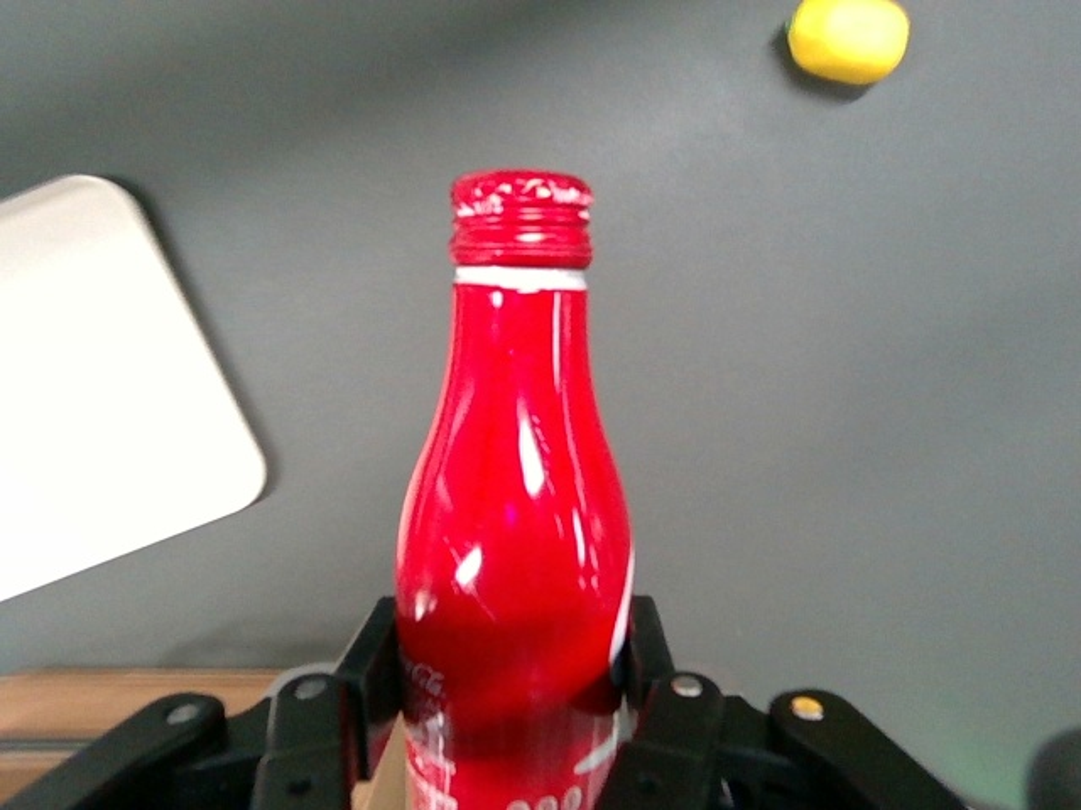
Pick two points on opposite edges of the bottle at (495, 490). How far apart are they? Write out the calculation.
True span ≈ 4.4 cm
Edges: (407, 490), (622, 490)
Span in pixels = 622 - 407 = 215 px
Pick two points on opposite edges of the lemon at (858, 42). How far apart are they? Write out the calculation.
True span ≈ 7.6 cm
Edges: (789, 42), (907, 42)
Span in pixels = 907 - 789 = 118 px
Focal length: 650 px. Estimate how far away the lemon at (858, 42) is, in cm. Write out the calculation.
Depth = focal length · true span / span in pixels = 650 · 7.6 / 118 = 41.9 cm
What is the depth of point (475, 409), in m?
0.12
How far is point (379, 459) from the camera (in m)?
0.52
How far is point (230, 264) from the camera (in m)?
0.49
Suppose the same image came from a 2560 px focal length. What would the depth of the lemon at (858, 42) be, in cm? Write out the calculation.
Depth = focal length · true span / span in pixels = 2560 · 7.6 / 118 = 164.9 cm
